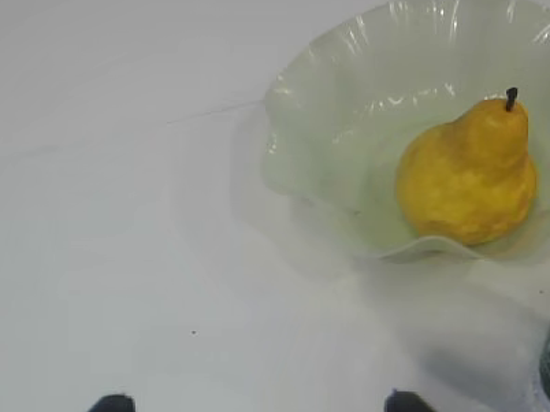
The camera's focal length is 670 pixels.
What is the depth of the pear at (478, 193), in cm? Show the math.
Actual span: about 6.8 cm
Edges: (448, 122), (497, 238)
Apparent span = sqrt((497 - 448)^2 + (238 - 122)^2) = 126 px
Distance from the camera = focal length * actual span / apparent span = 670 * 6.8 / 126 = 36.2 cm
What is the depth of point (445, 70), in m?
0.461
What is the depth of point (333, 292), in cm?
39.0
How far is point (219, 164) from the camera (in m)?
0.469
